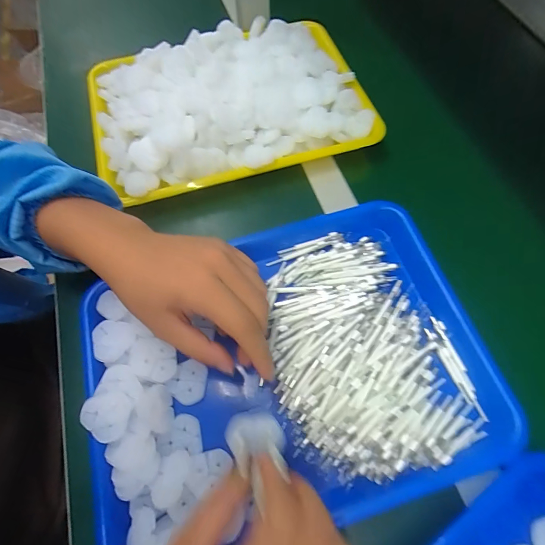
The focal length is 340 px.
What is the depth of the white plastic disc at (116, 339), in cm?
29.3
